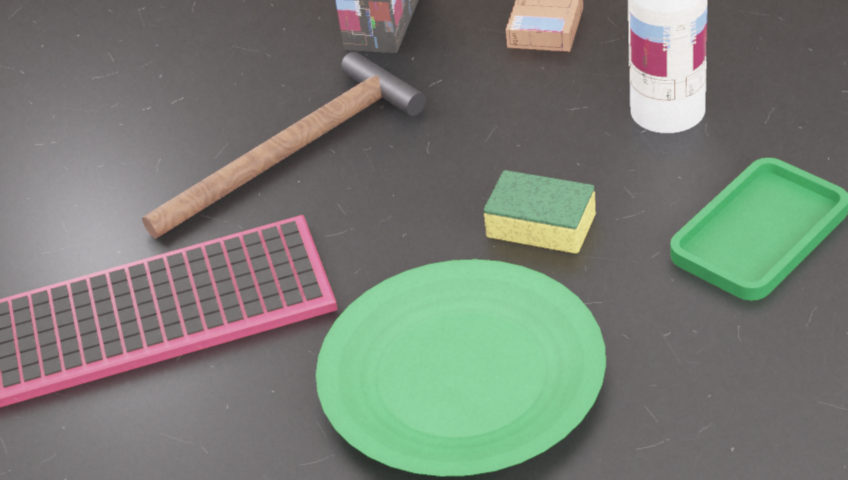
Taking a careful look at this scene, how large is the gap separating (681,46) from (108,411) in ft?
2.12

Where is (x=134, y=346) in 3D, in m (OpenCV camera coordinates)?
(-0.265, 0.098, 1.476)

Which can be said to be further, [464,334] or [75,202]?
[75,202]

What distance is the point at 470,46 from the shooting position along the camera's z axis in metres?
1.78

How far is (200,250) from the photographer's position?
156.1 centimetres

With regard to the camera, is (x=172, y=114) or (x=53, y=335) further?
(x=172, y=114)

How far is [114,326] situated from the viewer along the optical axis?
1501mm

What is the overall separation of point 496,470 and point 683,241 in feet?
1.02

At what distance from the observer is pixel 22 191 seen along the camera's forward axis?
168.2 centimetres

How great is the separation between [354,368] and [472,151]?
0.32m

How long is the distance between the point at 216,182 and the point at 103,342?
224mm

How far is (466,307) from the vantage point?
1.48 metres

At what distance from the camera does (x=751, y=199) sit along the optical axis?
1.55 m

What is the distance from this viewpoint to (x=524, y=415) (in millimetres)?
1383

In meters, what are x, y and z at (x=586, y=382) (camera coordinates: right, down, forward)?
(0.140, 0.123, 1.388)

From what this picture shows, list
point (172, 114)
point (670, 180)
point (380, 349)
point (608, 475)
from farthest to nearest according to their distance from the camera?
1. point (172, 114)
2. point (670, 180)
3. point (380, 349)
4. point (608, 475)

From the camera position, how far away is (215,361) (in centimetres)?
147.5
